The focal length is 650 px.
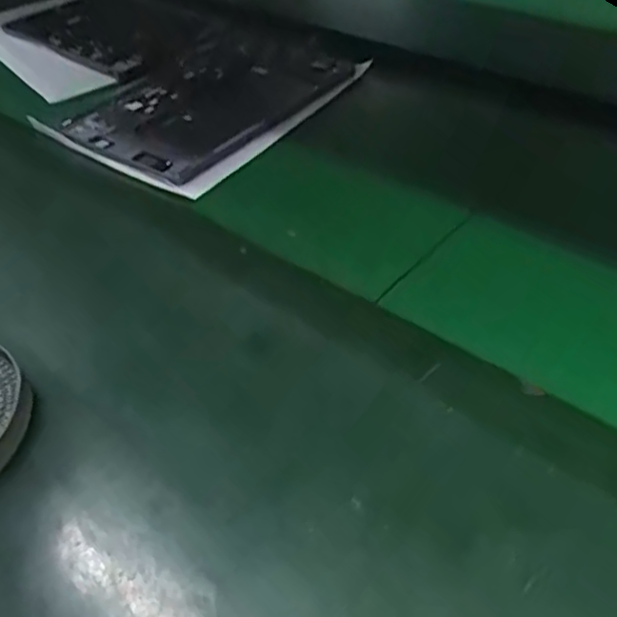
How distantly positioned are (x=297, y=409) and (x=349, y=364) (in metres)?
0.04

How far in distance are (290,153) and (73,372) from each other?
25.7cm

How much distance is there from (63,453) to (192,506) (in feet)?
0.26

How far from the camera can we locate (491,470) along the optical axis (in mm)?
309

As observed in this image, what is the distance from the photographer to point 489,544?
283 millimetres

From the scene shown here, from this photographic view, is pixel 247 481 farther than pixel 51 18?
No

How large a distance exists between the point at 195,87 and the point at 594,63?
809 mm

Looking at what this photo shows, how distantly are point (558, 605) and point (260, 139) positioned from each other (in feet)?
1.40

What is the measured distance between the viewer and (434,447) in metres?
0.32

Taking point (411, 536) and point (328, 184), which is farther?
point (328, 184)

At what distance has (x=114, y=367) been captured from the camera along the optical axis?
387 mm

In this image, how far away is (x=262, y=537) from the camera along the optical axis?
0.988 feet

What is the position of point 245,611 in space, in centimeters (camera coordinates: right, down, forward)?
(-2.7, 13.0, 27.9)

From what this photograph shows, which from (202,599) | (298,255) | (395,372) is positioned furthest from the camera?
(298,255)

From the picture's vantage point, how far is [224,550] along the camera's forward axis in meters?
0.30

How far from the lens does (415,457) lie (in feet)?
1.04

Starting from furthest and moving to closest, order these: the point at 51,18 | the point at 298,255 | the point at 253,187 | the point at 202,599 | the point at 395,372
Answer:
1. the point at 51,18
2. the point at 253,187
3. the point at 298,255
4. the point at 395,372
5. the point at 202,599

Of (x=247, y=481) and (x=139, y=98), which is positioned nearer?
(x=247, y=481)

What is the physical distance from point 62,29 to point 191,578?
28.53 inches

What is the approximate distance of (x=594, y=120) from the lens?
0.66 m

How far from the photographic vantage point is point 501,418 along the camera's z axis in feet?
1.09

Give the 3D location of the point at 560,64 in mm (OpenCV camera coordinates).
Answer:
(437, -423, 1129)

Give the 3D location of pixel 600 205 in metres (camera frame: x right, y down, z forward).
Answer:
(0.300, -0.106, 0.669)
